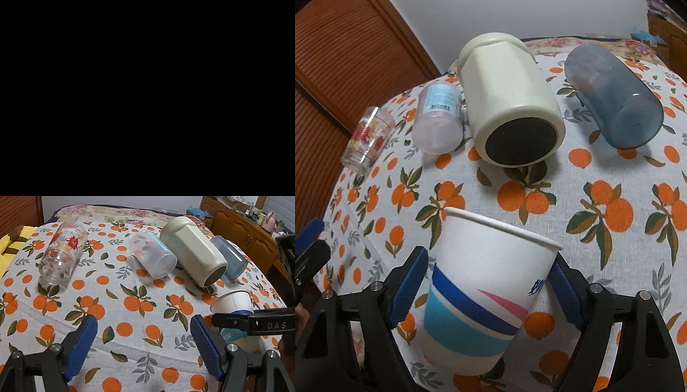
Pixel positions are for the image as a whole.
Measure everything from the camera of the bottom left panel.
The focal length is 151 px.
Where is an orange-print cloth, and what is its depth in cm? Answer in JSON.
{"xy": [121, 310], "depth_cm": 20.5}
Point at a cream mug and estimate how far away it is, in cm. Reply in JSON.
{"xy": [192, 251], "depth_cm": 25.1}
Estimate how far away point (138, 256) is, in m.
0.265
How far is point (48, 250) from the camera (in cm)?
19.0
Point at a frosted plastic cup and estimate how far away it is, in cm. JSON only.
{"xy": [153, 254], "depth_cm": 24.2}
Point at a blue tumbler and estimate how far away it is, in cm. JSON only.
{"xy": [232, 259], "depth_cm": 29.0}
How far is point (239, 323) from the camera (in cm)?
14.1
